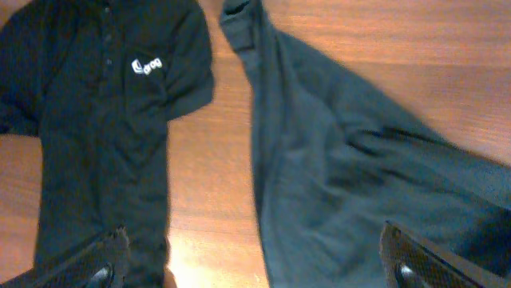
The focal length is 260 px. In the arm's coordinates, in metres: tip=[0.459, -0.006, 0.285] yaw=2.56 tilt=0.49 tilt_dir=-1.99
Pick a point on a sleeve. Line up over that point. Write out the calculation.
Sleeve: pixel (188, 81)
Spot straight below the gripper: (272, 173)
Offset right in the image: about -0.122 m
Offset up in the image: about 0.134 m
Image right, in the arm's axes = (cos(yaw), sin(yaw)) = (cos(2.56), sin(2.56)) = (-0.836, 0.549)
Image up, in the arm's axes = (-sin(yaw), cos(yaw)) = (-0.549, -0.836)
Move = offset right * image right + offset up * image up = -0.122 * (-0.836, 0.549) + 0.134 * (-0.549, -0.836) = (0.028, -0.179) m
New position = tip + move = (0.459, -0.006) + (0.028, -0.179) = (0.487, -0.185) m
Distance to move = sqrt(0.028^2 + (-0.179)^2) = 0.181 m
Lined up already (within 0.02 m)? 0.181 >= 0.02, so no
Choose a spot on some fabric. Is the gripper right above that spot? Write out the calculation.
Fabric: pixel (355, 168)
Spot straight below the gripper: (272, 173)
Offset right in the image: about 0.120 m
Offset up in the image: about 0.008 m
Image right, in the arm's axes = (cos(yaw), sin(yaw)) = (cos(2.56), sin(2.56)) = (-0.836, 0.549)
Image up, in the arm's axes = (-sin(yaw), cos(yaw)) = (-0.549, -0.836)
Move = offset right * image right + offset up * image up = 0.120 * (-0.836, 0.549) + 0.008 * (-0.549, -0.836) = (-0.105, 0.059) m
New position = tip + move = (0.459, -0.006) + (-0.105, 0.059) = (0.354, 0.053) m
Distance to move = sqrt((-0.105)^2 + 0.059^2) = 0.120 m
Lined up (within 0.02 m)? 0.120 >= 0.02, so no
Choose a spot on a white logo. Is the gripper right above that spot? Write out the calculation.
White logo: pixel (155, 64)
Spot straight below the gripper: (272, 173)
Offset right in the image: about -0.171 m
Offset up in the image: about 0.159 m
Image right, in the arm's axes = (cos(yaw), sin(yaw)) = (cos(2.56), sin(2.56)) = (-0.836, 0.549)
Image up, in the arm's axes = (-sin(yaw), cos(yaw)) = (-0.549, -0.836)
Move = offset right * image right + offset up * image up = -0.171 * (-0.836, 0.549) + 0.159 * (-0.549, -0.836) = (0.056, -0.227) m
New position = tip + move = (0.459, -0.006) + (0.056, -0.227) = (0.515, -0.233) m
Distance to move = sqrt(0.056^2 + (-0.227)^2) = 0.234 m
Lined up (within 0.02 m)? 0.234 >= 0.02, so no
